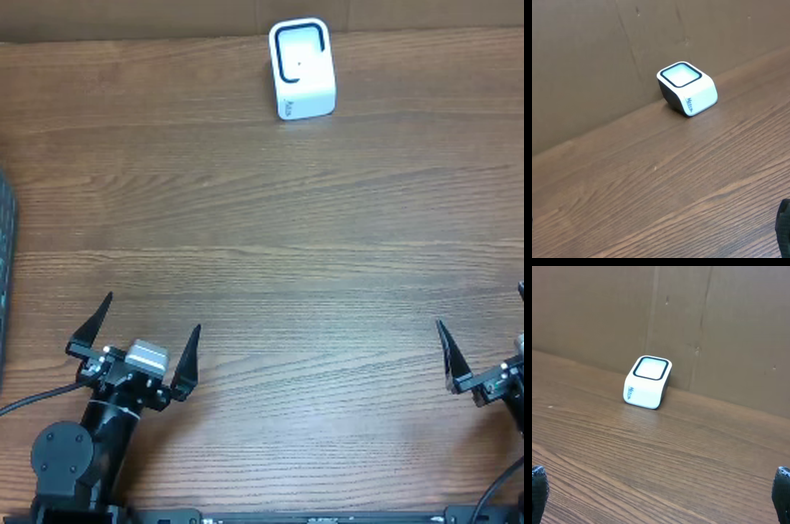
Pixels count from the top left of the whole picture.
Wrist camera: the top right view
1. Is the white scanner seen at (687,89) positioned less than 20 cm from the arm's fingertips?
No.
